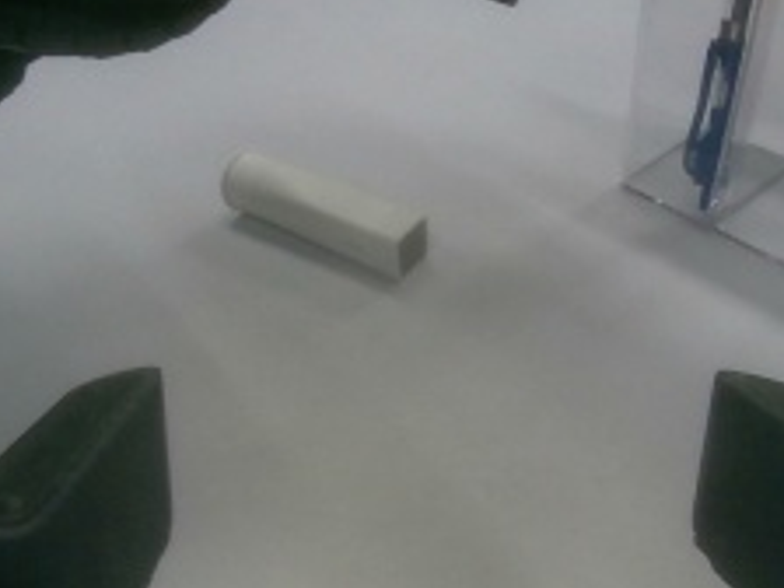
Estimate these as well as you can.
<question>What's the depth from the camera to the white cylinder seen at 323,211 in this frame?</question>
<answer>287 mm</answer>
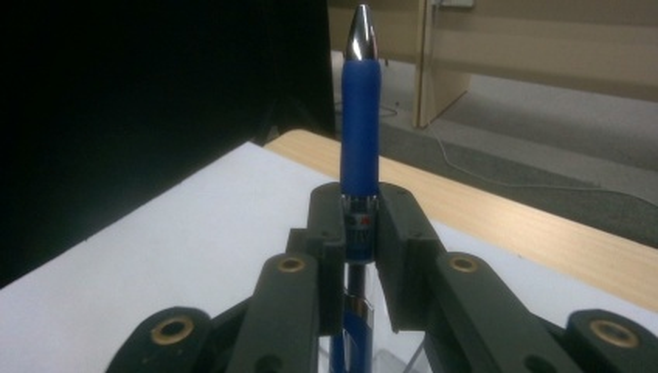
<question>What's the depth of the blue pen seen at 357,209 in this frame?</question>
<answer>86 mm</answer>
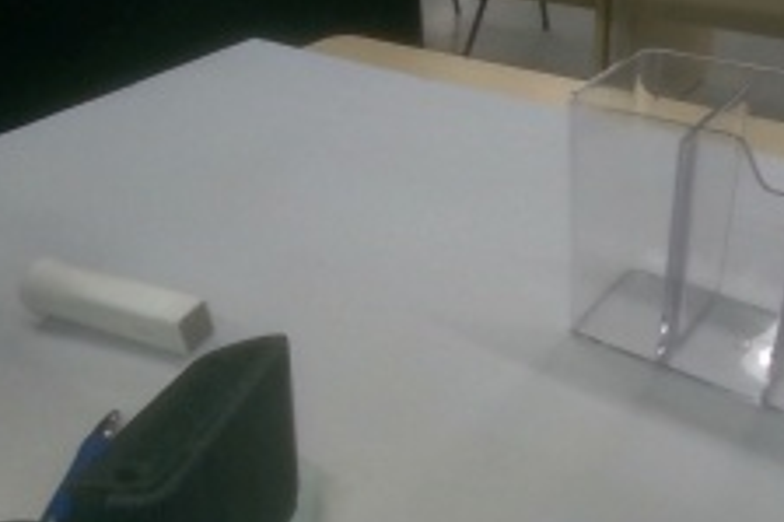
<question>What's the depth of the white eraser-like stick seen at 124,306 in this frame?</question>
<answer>319 mm</answer>
